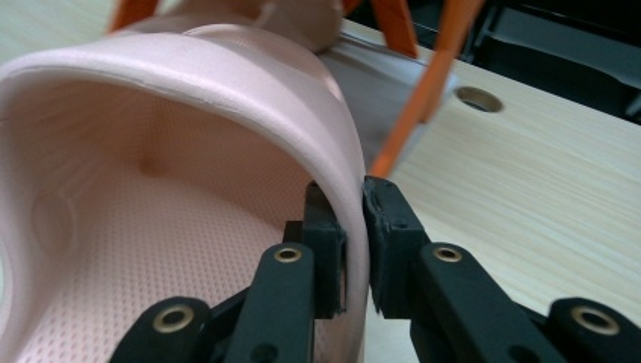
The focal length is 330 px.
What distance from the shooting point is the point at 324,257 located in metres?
0.074

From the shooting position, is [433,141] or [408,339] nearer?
[408,339]

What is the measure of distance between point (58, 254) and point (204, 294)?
4.9 cm

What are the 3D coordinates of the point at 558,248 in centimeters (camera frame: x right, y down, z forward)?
(14.6, 4.2, 20.0)

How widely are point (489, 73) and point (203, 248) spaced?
1.252 ft

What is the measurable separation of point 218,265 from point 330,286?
7.4cm

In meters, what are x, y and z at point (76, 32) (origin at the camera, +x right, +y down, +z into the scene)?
(-0.232, -0.142, 0.311)

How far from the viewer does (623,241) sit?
0.213 metres

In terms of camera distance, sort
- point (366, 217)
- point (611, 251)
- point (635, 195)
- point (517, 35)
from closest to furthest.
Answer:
point (366, 217) < point (611, 251) < point (635, 195) < point (517, 35)

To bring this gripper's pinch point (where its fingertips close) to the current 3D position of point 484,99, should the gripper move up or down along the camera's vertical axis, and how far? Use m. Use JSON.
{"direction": "up", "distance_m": 0.090}

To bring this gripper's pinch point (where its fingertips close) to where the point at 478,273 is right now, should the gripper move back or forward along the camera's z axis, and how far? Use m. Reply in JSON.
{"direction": "back", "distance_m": 0.050}

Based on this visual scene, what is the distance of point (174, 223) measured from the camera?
0.145m

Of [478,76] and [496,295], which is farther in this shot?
[478,76]

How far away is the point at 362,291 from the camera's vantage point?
81 mm

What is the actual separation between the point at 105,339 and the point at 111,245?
40mm

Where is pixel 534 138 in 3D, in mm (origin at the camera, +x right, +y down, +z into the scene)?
(191, -38, 291)

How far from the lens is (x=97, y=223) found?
129 mm

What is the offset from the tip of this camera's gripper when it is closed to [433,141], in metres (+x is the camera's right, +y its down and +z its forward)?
(0.082, -0.038, 0.151)

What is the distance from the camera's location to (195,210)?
153 millimetres

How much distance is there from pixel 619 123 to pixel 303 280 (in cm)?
42.4

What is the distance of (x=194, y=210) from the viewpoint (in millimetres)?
153

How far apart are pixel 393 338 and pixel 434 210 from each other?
8.9cm

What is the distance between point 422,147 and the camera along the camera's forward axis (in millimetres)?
256

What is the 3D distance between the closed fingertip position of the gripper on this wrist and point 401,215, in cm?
3.5

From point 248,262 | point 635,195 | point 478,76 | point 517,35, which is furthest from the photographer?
point 517,35

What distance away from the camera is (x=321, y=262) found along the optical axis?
0.074 metres

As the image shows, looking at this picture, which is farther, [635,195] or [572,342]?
[635,195]
